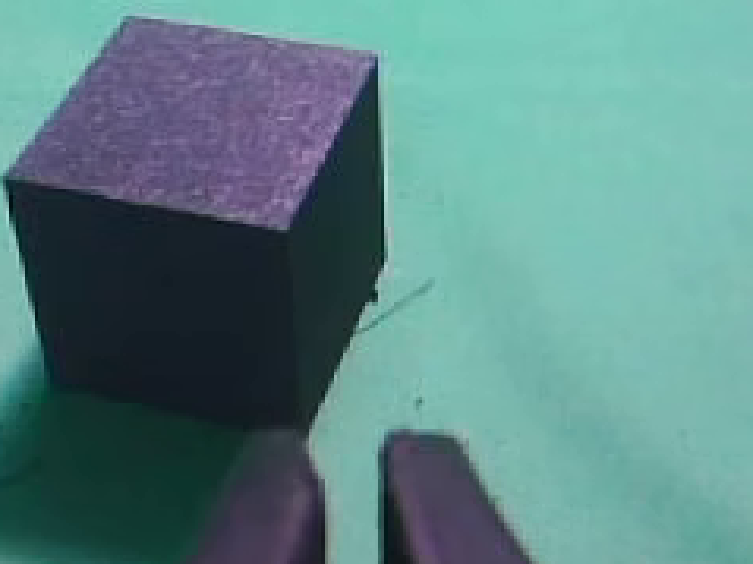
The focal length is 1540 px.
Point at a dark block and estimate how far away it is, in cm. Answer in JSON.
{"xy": [200, 190], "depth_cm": 27.3}
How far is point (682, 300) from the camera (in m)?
0.322
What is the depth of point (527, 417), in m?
0.299
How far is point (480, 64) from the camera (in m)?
0.393
